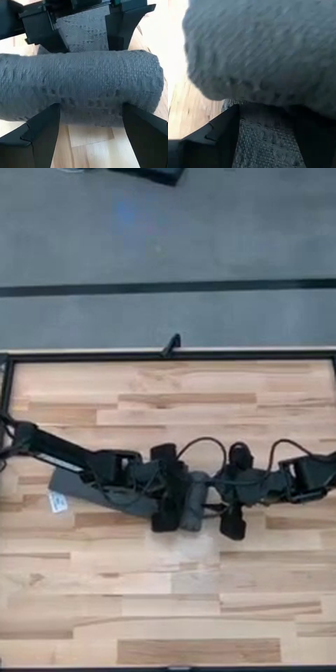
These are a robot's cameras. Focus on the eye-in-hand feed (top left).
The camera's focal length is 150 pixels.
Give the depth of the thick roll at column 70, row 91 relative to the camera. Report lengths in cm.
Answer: around 10.2 centimeters
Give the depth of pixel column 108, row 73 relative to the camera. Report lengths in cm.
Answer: around 10.1 centimeters
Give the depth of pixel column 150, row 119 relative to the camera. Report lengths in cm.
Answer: around 7.9 centimeters
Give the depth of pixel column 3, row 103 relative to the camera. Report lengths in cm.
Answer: around 10.6 centimeters
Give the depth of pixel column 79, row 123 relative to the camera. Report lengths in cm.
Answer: around 12.0 centimeters
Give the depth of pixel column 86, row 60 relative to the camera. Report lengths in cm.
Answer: around 10.5 centimeters
